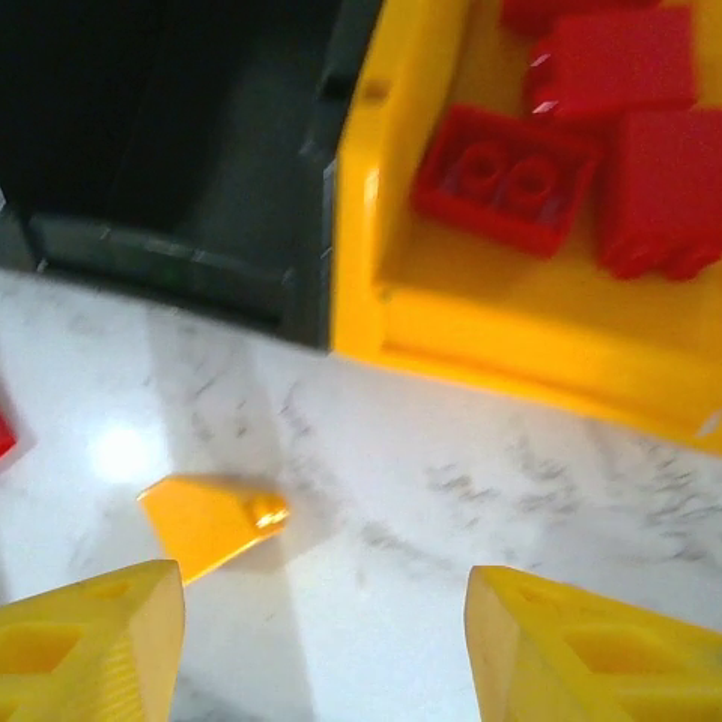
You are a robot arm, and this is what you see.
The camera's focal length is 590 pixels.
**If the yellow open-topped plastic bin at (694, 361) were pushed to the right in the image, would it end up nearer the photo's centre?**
no

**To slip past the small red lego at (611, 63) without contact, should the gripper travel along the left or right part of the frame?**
left

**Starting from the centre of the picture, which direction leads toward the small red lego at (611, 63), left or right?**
right

